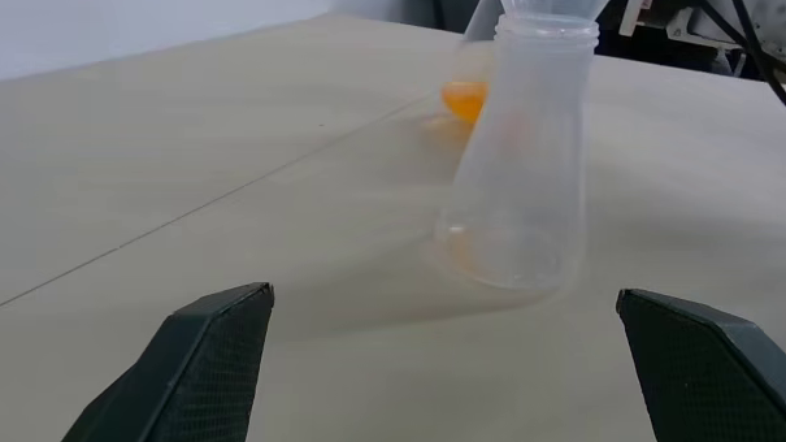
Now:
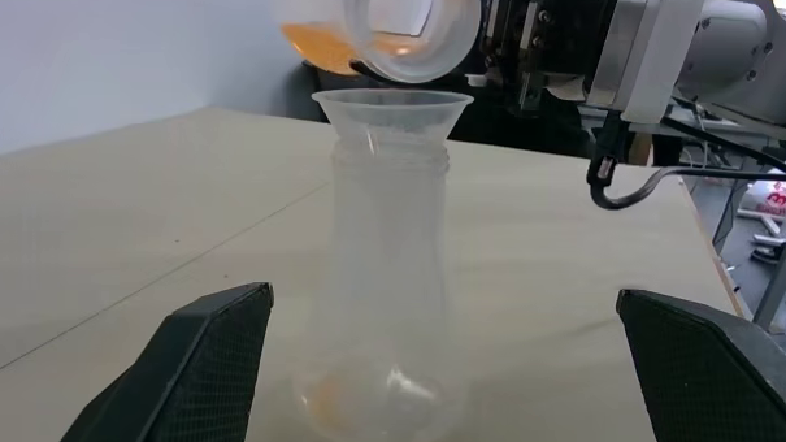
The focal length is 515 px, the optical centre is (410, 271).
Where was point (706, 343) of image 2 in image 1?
on the gripper
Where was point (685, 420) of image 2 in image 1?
on the gripper
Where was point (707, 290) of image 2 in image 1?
out of view
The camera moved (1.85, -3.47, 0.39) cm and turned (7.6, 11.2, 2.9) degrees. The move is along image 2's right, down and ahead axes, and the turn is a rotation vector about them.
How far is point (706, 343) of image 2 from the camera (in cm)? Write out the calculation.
In image 1: it moves with the camera, so can't triangulate
Depth ≈ 7.3 cm
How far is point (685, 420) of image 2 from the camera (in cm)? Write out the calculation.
In image 1: it moves with the camera, so can't triangulate
Depth ≈ 7.7 cm
